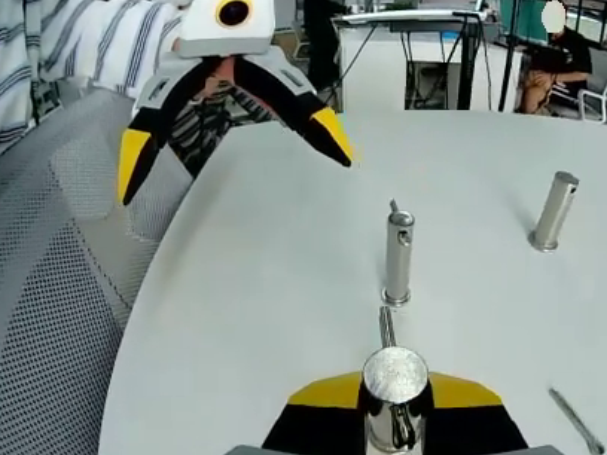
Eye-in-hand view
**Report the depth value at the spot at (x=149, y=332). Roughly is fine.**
Estimated at 20 cm.

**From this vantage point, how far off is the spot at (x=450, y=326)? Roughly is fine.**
Depth: 16 cm.

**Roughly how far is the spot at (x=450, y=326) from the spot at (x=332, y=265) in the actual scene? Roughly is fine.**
Estimated: 9 cm.

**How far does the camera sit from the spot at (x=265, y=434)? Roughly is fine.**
It's 13 cm away.

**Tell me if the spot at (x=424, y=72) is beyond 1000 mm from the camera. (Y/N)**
Y

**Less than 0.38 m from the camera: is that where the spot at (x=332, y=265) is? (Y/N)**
Y

